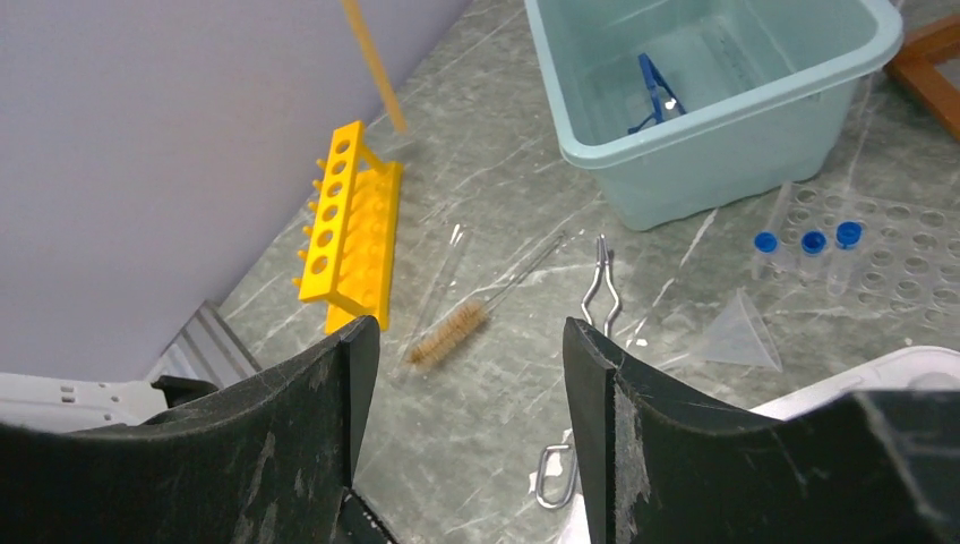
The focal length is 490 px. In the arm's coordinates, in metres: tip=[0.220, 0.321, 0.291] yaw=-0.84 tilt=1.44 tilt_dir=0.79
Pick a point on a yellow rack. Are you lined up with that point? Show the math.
Yellow rack: pixel (344, 227)
Going straight down, the gripper lands at: (635, 477)
Offset right in the picture ≈ -0.242 m
Offset up in the picture ≈ 0.242 m
Picture right, in the arm's axes = (cos(yaw), sin(yaw)) = (cos(-0.84), sin(-0.84)) = (0.667, -0.745)
Picture up, in the arm's axes = (-sin(yaw), cos(yaw)) = (0.745, 0.667)
Move = offset right × picture right + offset up × picture up = -0.242 × (0.667, -0.745) + 0.242 × (0.745, 0.667) = (0.019, 0.342) m
New position = tip + move = (0.220, 0.321) + (0.019, 0.342) = (0.239, 0.663) m
Length of the move = √(0.019² + 0.342²) = 0.343 m
Lined up (within 0.02 m)? 0.343 ≥ 0.02, so no
